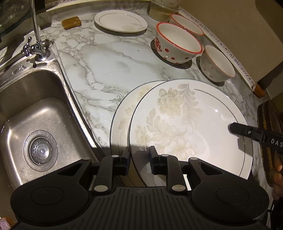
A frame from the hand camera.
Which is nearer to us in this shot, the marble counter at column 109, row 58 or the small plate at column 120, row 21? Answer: marble counter
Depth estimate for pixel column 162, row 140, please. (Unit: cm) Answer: 17.7
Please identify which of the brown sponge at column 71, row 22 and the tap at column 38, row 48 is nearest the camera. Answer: tap
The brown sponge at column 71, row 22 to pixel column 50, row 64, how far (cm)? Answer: 14.0
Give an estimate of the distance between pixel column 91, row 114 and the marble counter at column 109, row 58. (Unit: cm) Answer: 12.9
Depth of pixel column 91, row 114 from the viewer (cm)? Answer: 19.5
